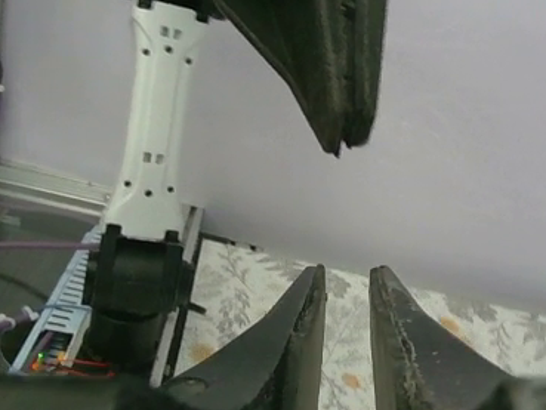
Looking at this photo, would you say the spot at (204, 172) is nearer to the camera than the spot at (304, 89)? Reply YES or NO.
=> NO.
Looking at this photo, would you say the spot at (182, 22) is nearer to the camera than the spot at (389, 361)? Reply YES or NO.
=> NO.
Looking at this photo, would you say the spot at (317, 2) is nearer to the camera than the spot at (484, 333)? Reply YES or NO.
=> YES.
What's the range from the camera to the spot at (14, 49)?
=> 76 cm.
